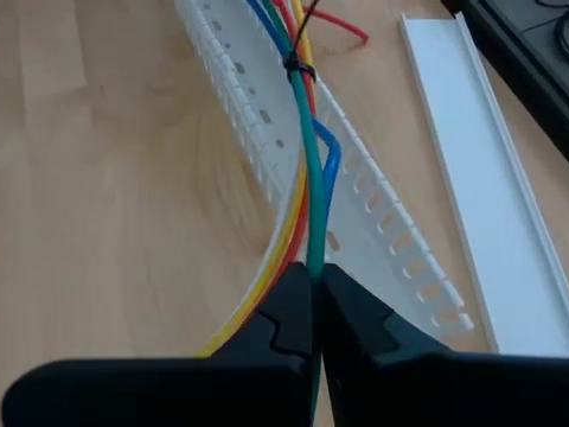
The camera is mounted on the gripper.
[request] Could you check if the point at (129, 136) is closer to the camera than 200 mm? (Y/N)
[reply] N.
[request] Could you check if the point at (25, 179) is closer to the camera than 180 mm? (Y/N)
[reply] N.
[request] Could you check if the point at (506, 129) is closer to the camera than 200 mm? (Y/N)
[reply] N.
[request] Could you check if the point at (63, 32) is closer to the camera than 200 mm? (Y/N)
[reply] N.
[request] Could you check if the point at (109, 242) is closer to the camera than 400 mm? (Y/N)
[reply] Y.
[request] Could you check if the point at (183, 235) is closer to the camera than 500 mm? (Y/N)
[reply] Y.
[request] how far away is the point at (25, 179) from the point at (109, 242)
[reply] About 75 mm.
